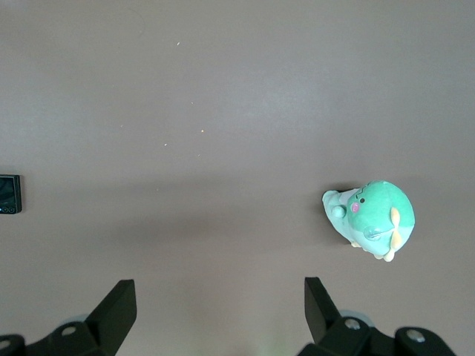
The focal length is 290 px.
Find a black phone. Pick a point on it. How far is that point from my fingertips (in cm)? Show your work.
Where the fingertips would meet: pixel (220, 283), depth ≈ 16.4 cm
Black phone: pixel (10, 192), depth ≈ 59.9 cm
Forward = object depth - fingertip depth = 59.9 - 16.4 = 43.5 cm
Right of the fingertips ≈ -47.1 cm
Down from the fingertips ≈ -3.2 cm
Total distance = √(forward² + right² + down²) = √(43.5² + (-47.1)² + (-3.2)²) = 64.2 cm
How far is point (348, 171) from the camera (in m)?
0.616
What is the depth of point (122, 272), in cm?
64.5
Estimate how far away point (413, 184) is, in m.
0.620
